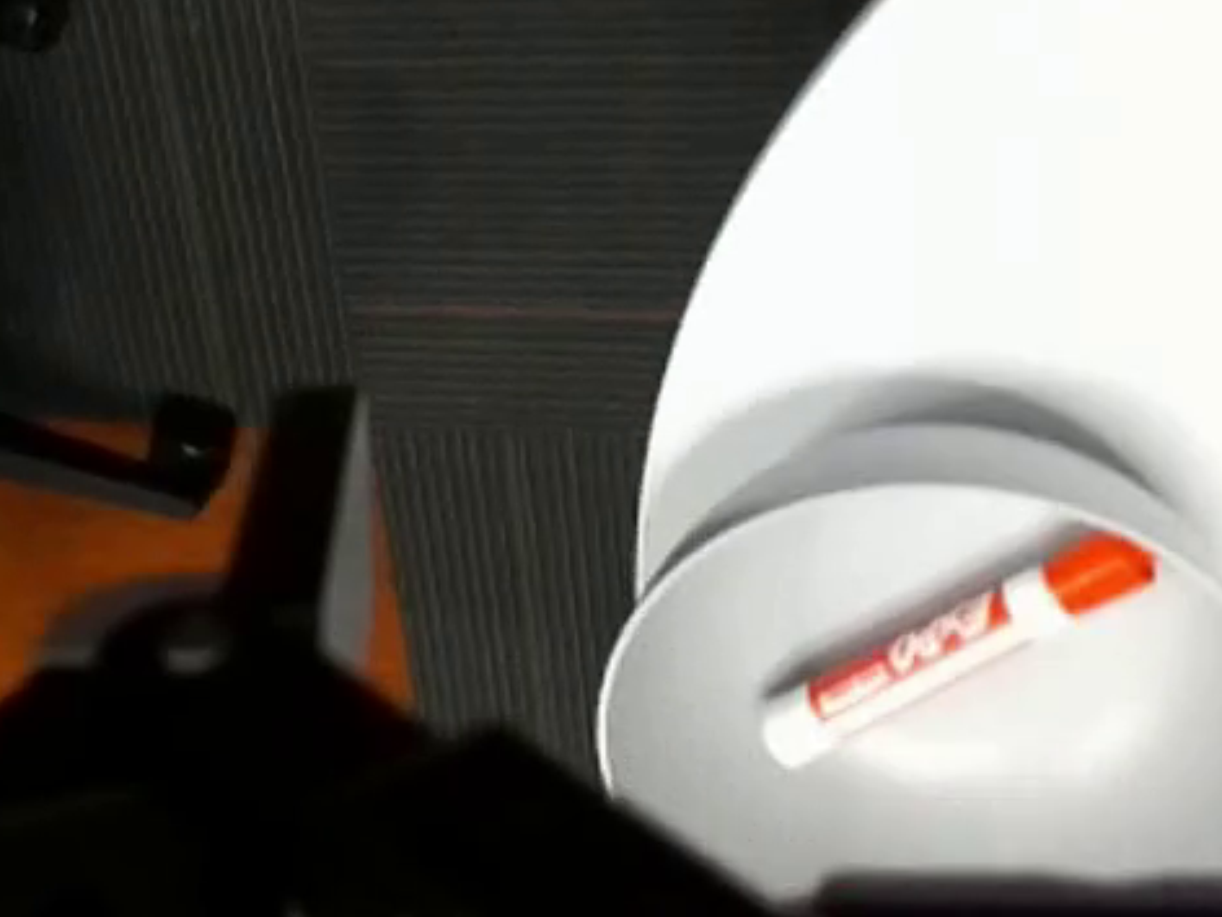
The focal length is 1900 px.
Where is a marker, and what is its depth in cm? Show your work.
Pixel: (1000, 620)
Edge pixels: (767, 741), (1139, 547)
Size in pixels = √((1139 - 767)² + (741 - 547)²) = 420 px
Real size ≈ 11.3 cm
Depth = focal length · real size / size in pixels = 1900 · 11.3 / 420 = 51.1 cm
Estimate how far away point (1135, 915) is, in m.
0.09
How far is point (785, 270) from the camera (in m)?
0.48
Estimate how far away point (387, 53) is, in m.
1.29
